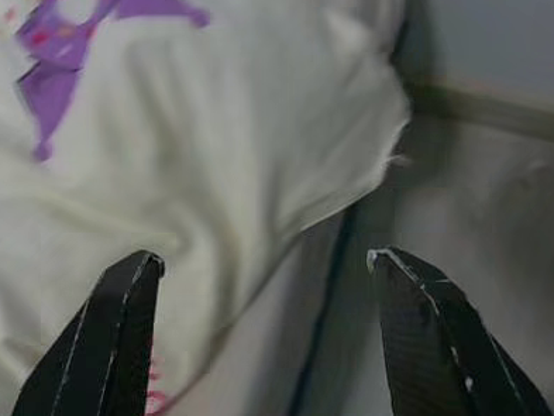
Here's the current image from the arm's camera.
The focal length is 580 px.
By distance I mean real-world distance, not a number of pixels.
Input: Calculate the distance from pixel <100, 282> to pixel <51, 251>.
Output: Roughly 206mm.
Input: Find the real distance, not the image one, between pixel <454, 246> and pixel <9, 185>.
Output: Roughly 583mm.
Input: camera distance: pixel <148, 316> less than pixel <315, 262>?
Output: Yes.
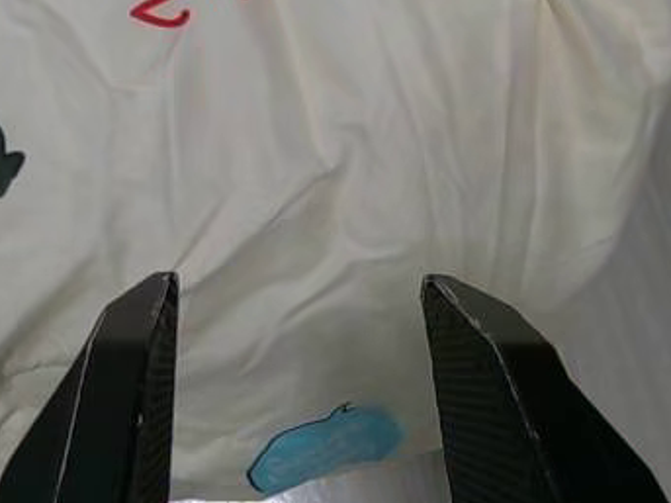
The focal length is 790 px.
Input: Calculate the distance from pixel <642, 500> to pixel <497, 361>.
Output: Roughly 20mm.
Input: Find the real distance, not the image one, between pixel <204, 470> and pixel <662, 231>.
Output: Roughly 553mm.
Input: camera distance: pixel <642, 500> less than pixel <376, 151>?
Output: Yes.
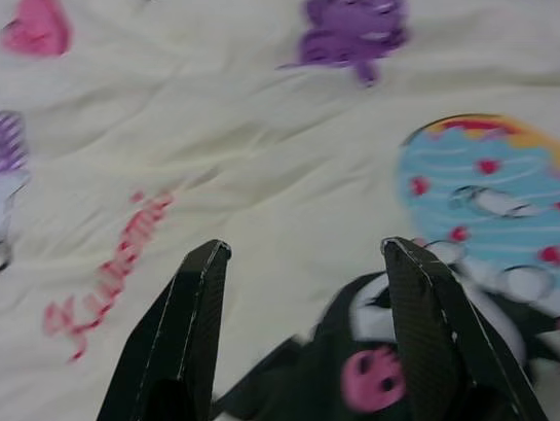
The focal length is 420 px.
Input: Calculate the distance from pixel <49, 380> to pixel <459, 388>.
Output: Roughly 338mm.
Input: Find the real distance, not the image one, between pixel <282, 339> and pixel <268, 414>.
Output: Roughly 50mm.
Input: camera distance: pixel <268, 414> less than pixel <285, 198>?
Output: Yes.
